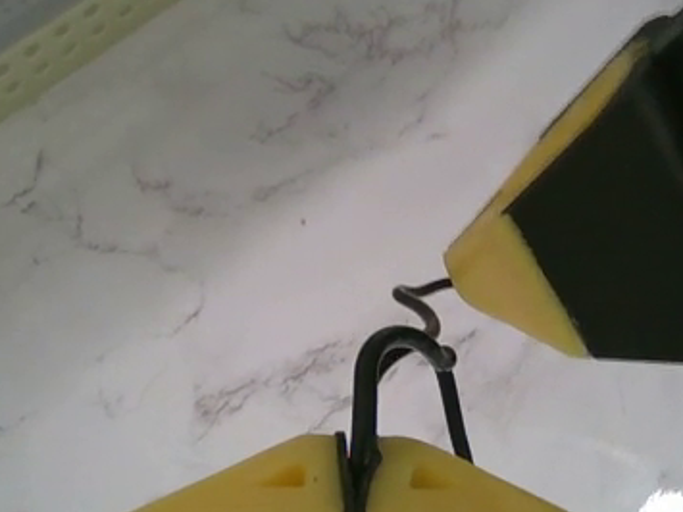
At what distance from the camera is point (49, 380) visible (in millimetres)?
310

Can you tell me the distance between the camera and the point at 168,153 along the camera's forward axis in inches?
13.40

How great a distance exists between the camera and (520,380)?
33.0 cm

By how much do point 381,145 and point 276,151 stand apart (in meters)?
0.049

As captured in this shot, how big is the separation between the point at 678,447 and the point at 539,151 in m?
0.223

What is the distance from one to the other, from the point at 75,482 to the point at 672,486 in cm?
25.2

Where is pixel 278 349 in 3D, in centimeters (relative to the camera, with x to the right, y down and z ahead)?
(-2.7, 4.0, 32.3)

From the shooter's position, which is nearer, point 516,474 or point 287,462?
point 287,462

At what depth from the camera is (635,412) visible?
1.087 feet

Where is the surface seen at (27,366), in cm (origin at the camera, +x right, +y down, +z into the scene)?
(-13.0, 4.6, 31.1)

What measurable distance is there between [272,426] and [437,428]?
2.77 inches

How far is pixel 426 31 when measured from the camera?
1.214 ft

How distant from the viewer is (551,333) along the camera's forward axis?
0.151m

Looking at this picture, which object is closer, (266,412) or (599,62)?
(266,412)

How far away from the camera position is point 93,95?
0.343 m

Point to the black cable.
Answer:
(401, 351)

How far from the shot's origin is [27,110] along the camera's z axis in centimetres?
33.8

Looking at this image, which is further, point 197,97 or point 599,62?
point 599,62
